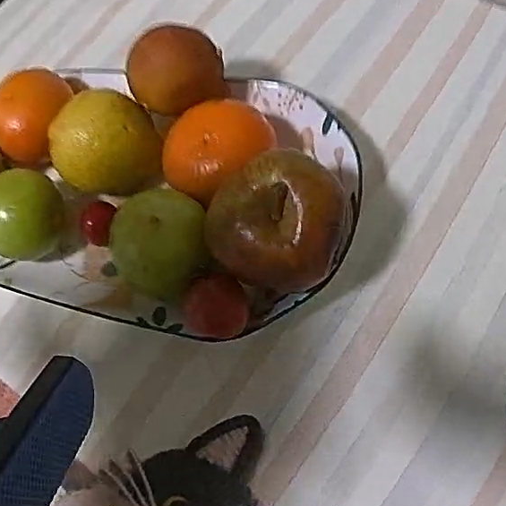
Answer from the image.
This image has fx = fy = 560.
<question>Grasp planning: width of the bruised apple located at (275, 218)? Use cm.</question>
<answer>Best guess: 5.8 cm.</answer>
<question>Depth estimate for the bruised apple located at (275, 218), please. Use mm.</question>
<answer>Looks like 234 mm.</answer>
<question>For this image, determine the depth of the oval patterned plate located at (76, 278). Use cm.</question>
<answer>I'd say 30.0 cm.</answer>
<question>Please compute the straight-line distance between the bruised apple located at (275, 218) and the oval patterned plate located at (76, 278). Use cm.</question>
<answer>Around 14.0 cm, point to point.</answer>
